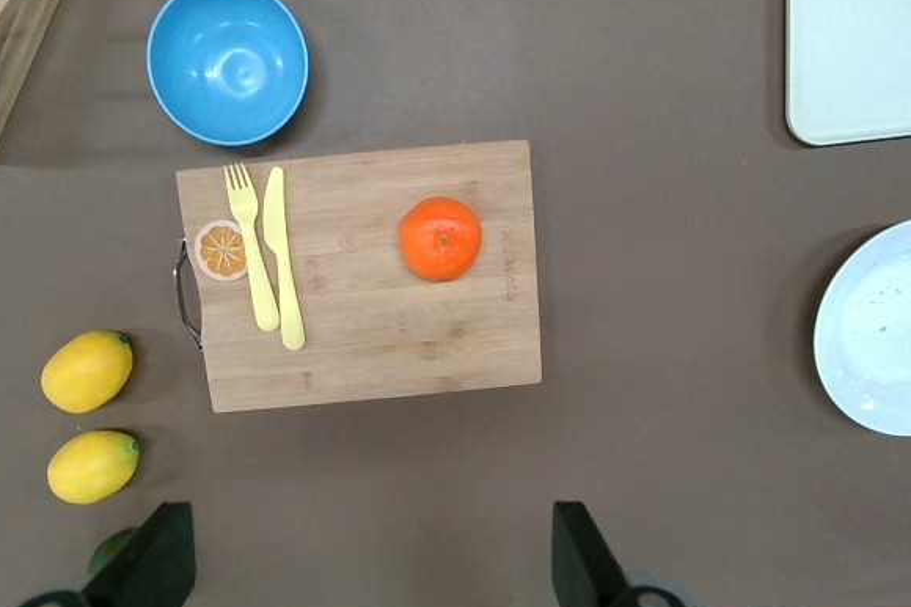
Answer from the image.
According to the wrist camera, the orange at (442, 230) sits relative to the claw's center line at 7.7 cm up.
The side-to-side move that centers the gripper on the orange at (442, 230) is 3.4 cm to the right.
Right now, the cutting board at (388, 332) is 43.0 cm from the gripper tips.
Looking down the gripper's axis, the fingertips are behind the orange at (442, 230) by 36.7 cm.
